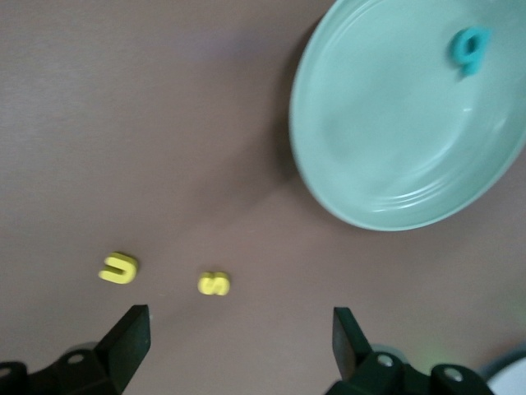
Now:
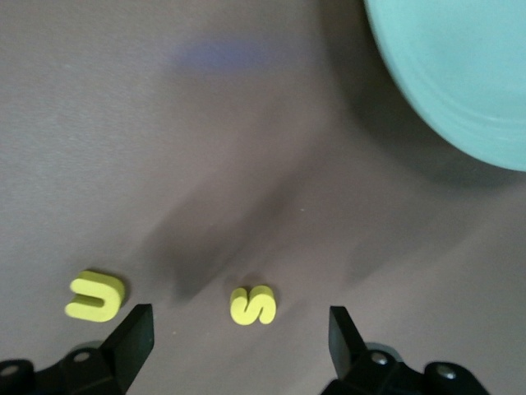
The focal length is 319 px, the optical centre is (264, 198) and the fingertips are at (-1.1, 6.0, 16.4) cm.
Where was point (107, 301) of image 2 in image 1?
[126, 271]
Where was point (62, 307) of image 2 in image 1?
[97, 272]
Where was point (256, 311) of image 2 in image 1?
[216, 287]
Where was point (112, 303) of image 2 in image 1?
[129, 272]
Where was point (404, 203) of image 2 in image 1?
[311, 234]
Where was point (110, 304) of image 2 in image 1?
[128, 273]
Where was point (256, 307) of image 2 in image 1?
[216, 285]
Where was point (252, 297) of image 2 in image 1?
[214, 279]
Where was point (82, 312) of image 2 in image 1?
[110, 277]
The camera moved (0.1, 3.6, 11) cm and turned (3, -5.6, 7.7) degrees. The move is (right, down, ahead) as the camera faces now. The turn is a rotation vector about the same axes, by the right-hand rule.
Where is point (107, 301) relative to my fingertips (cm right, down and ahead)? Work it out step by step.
Match in image 1: (126, 271)
Lens distortion: small
With the camera's turn undone = (126, 271) rotated by (-3, 5.6, -7.7) degrees = (172, 301)
Shift in x = 172 - 107 = 65 px
Pixels from centre = 172 - 264 = -92 px
Depth = (focal length * move right - pixels from centre * move ahead) / shift = (319 * 0.1 - (-92) * 11) / 65 = (31.9 - (-1012)) / 65 = 1043.9 / 65 = 16.1 cm
Right of the camera = (x - centre x) * depth / focal length = (107 - 264) * 16.1 / 319 = -7.9 cm
Down from the camera = (y - centre y) * depth / focal length = (301 - 198) * 16.1 / 319 = 5.2 cm
Offset = (right, down, depth) - fingertips = (-7.9, 5.2, 16.1) - (-1.1, 6.0, 16.4) = (-6.8, -0.8, -0.3) cm
Between the fingers? no
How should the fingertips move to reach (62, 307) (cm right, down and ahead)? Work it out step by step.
Match in image 1: (97, 272)
Lens distortion: small
With the camera's turn undone = (97, 272) rotated by (-3, 5.6, -7.7) degrees = (145, 305)
Shift in x = 145 - 62 = 83 px
Pixels from centre = 145 - 264 = -119 px
Depth = (focal length * move right - pixels from centre * move ahead) / shift = (319 * 0.1 - (-119) * 11) / 83 = (31.9 - (-1309)) / 83 = 1340.9 / 83 = 16.2 cm
Right of the camera = (x - centre x) * depth / focal length = (62 - 264) * 16.2 / 319 = -10.3 cm
Down from the camera = (y - centre y) * depth / focal length = (307 - 198) * 16.2 / 319 = 5.5 cm
Offset = (right, down, depth) - fingertips = (-10.3, 5.5, 16.2) - (-1.1, 6.0, 16.4) = (-9.2, -0.5, -0.2) cm
Between the fingers? no
